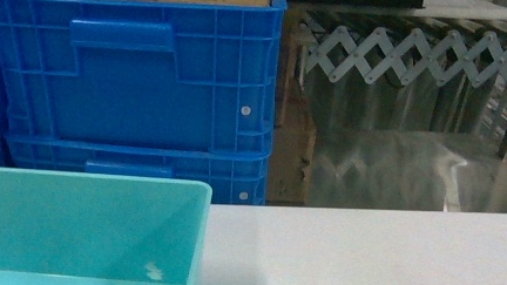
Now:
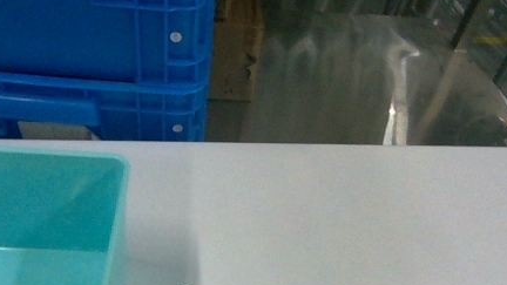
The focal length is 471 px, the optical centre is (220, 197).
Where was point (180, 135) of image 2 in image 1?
[245, 201]
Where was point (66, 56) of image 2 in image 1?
[151, 129]
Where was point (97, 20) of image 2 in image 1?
[181, 97]
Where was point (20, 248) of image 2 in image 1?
[104, 278]
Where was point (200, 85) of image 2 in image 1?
[265, 154]
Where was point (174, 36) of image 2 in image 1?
[244, 110]
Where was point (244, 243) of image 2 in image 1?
out of view
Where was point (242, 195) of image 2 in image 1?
[306, 247]
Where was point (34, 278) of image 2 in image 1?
out of view
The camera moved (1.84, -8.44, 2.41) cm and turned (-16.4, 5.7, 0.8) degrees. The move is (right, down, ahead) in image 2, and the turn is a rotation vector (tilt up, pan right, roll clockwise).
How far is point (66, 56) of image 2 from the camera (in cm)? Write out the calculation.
Same point in image 1: (151, 129)
Lens distortion: small
Without the rotation = (151, 129) rotated by (16.4, -5.7, -0.8) degrees = (91, -21)
Disparity in y = -21 - 56 = -77 px
Pixels from centre = -21 - 197 = -218 px
Depth = (focal length × move down - pixels from centre × move ahead) / disparity = (471 × (-8.44) - (-218) × 2.41) / (-77) = (-3975.24 - (-525.38)) / (-77) = -3449.86 / (-77) = 44.8 cm
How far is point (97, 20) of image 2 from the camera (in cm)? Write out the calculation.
Same point in image 1: (181, 97)
Lens distortion: small
Without the rotation = (181, 97) rotated by (16.4, -5.7, -0.8) degrees = (123, -59)
Disparity in y = -59 - 20 = -79 px
Pixels from centre = -59 - 197 = -256 px
Depth = (focal length × move down - pixels from centre × move ahead) / disparity = (471 × (-8.44) - (-256) × 2.41) / (-79) = (-3975.24 - (-616.96)) / (-79) = -3358.28 / (-79) = 42.5 cm
